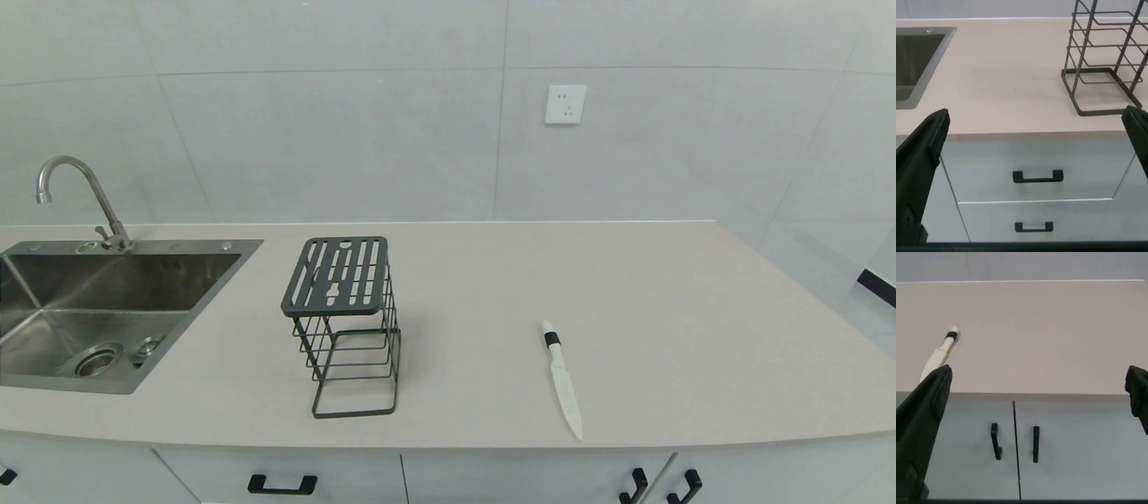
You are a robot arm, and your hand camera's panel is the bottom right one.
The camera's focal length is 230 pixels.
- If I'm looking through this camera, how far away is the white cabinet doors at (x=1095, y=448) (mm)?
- 453 millimetres
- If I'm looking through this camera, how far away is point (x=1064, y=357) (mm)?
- 433 millimetres
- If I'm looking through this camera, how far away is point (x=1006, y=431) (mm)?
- 442 millimetres
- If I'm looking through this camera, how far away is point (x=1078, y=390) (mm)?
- 365 millimetres
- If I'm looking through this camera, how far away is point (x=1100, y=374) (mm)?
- 392 millimetres
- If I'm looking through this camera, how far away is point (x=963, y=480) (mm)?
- 595 millimetres
